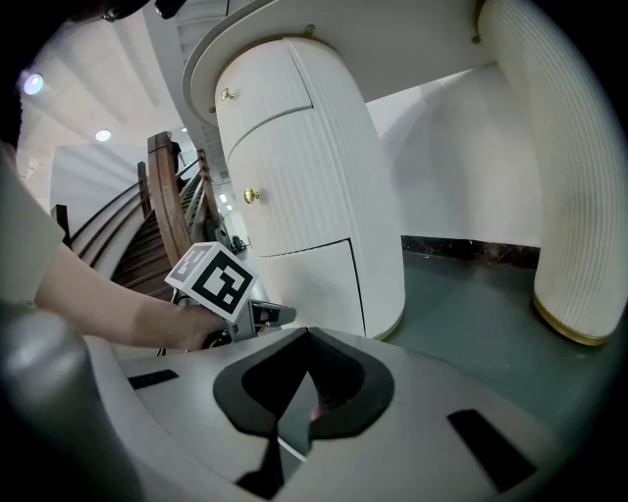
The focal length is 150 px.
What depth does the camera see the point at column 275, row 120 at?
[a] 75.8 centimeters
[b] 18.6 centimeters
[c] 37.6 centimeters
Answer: b
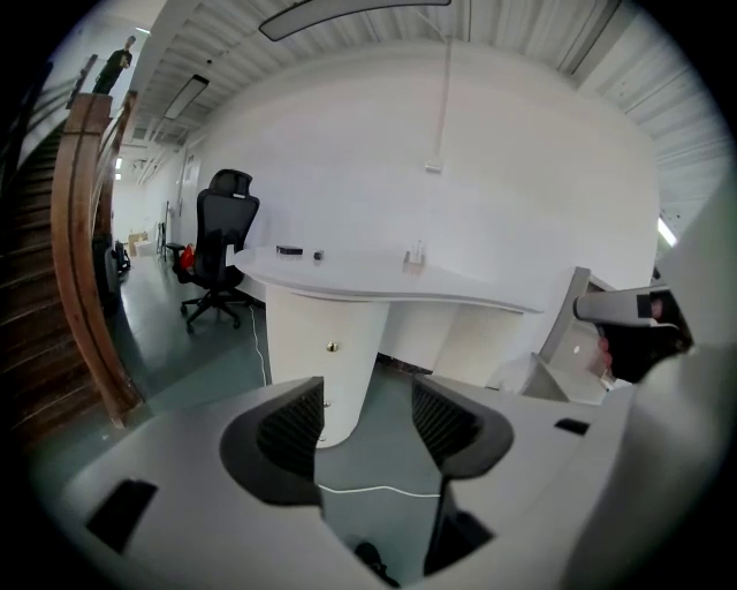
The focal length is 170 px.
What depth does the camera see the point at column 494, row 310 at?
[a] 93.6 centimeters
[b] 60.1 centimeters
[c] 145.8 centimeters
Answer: b
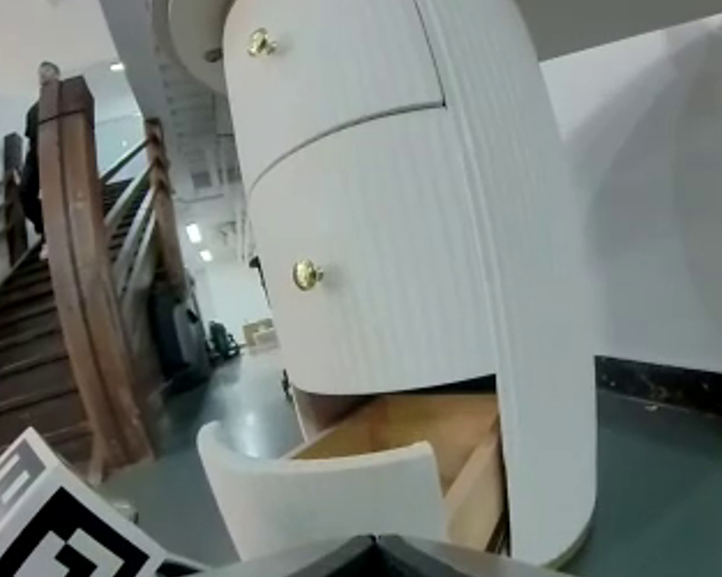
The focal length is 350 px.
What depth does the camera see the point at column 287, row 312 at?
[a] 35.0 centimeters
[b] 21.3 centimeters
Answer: a
